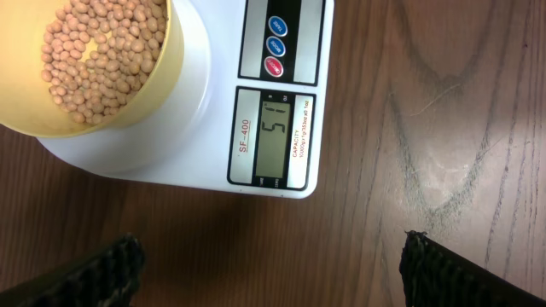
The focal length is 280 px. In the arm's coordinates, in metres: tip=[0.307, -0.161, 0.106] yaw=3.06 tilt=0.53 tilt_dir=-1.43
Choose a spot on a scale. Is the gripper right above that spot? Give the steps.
Scale: pixel (228, 140)
Going straight down, the gripper lands at: (292, 208)
Gap right in the picture ≈ -0.045 m
Gap up in the picture ≈ 0.048 m
Picture right, in the arm's axes = (cos(yaw), sin(yaw)) = (cos(3.06), sin(3.06)) = (-0.997, 0.082)
Picture up, in the arm's axes = (-sin(yaw), cos(yaw)) = (-0.082, -0.997)
Move = gap right * picture right + gap up * picture up = -0.045 * (-0.997, 0.082) + 0.048 * (-0.082, -0.997) = (0.041, -0.052) m
New position = tip + move = (0.307, -0.161) + (0.041, -0.052) = (0.348, -0.213) m
Length of the move = sqrt(0.041^2 + (-0.052)^2) = 0.066 m
Lined up (within 0.02 m)? 0.066 >= 0.02, so no
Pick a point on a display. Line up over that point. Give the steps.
Display: pixel (275, 118)
Going straight down, the gripper lands at: (292, 208)
Gap right in the picture ≈ -0.012 m
Gap up in the picture ≈ 0.065 m
Picture right, in the arm's axes = (cos(yaw), sin(yaw)) = (cos(3.06), sin(3.06)) = (-0.997, 0.082)
Picture up, in the arm's axes = (-sin(yaw), cos(yaw)) = (-0.082, -0.997)
Move = gap right * picture right + gap up * picture up = -0.012 * (-0.997, 0.082) + 0.065 * (-0.082, -0.997) = (0.007, -0.066) m
New position = tip + move = (0.307, -0.161) + (0.007, -0.066) = (0.314, -0.227) m
Length of the move = sqrt(0.007^2 + (-0.066)^2) = 0.066 m
Already lined up (within 0.02 m)? 0.066 >= 0.02, so no
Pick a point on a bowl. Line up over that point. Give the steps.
Bowl: pixel (31, 115)
Going straight down, the gripper lands at: (292, 208)
Gap right in the picture ≈ -0.150 m
Gap up in the picture ≈ 0.058 m
Picture right, in the arm's axes = (cos(yaw), sin(yaw)) = (cos(3.06), sin(3.06)) = (-0.997, 0.082)
Picture up, in the arm's axes = (-sin(yaw), cos(yaw)) = (-0.082, -0.997)
Move = gap right * picture right + gap up * picture up = -0.150 * (-0.997, 0.082) + 0.058 * (-0.082, -0.997) = (0.145, -0.070) m
New position = tip + move = (0.307, -0.161) + (0.145, -0.070) = (0.452, -0.231) m
Length of the move = sqrt(0.145^2 + (-0.070)^2) = 0.161 m
Already lined up (within 0.02 m)? 0.161 >= 0.02, so no
